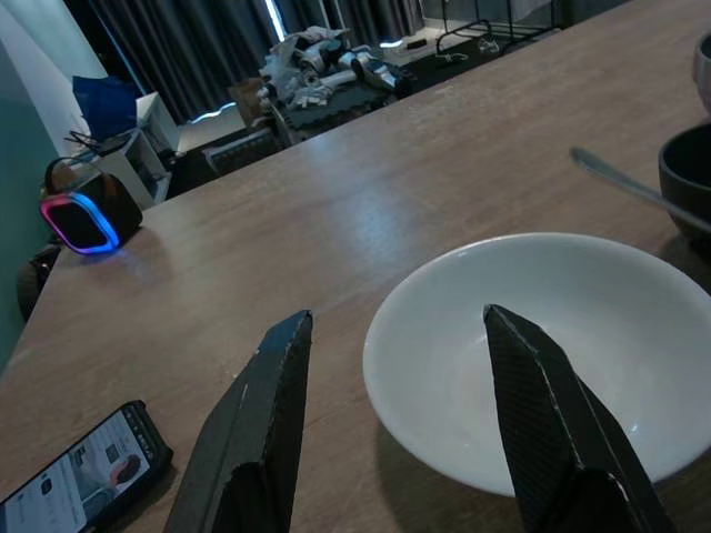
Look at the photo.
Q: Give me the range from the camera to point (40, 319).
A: 50.0 centimeters
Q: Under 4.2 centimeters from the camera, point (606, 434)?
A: no
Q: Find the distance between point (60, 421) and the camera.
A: 34.7 centimeters
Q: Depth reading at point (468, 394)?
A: 24.6 centimeters
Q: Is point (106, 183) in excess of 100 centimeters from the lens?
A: no
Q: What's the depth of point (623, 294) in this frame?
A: 23.6 centimeters
